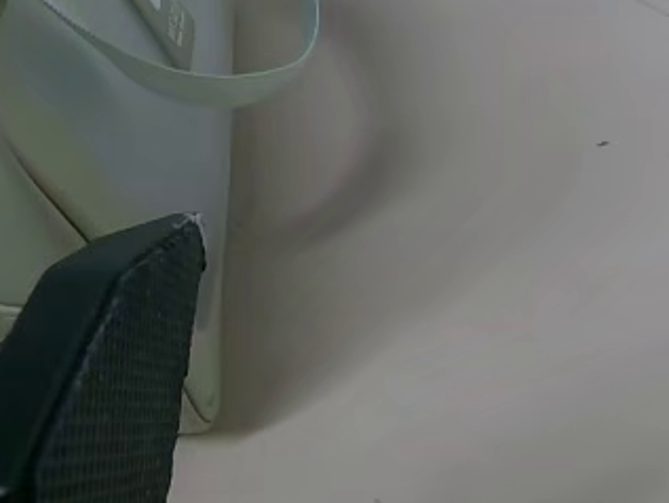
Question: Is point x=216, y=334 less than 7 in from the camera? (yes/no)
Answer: No

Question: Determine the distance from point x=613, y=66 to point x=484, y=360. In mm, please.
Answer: 119 mm

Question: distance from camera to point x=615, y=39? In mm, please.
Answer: 274 mm

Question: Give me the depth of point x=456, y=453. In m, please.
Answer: 0.19 m

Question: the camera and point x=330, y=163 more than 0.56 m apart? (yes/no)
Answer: No

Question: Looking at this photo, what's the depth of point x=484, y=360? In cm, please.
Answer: 21 cm

